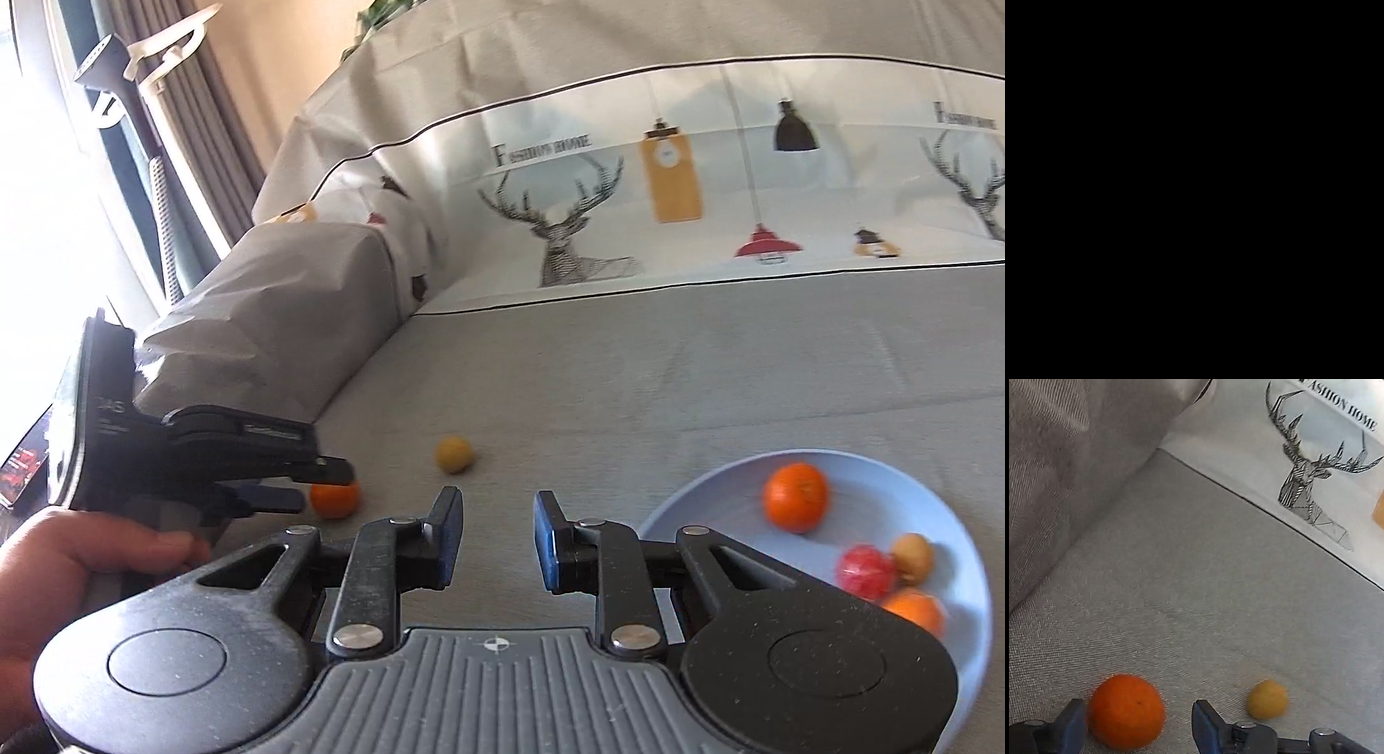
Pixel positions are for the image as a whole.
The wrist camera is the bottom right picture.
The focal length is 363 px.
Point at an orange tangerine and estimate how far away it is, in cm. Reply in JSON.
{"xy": [1127, 713], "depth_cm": 17.0}
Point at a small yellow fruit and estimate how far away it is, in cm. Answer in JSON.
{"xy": [1266, 698], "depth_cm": 21.8}
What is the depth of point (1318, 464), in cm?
42.3
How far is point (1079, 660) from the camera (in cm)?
19.4
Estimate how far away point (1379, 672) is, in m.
0.31
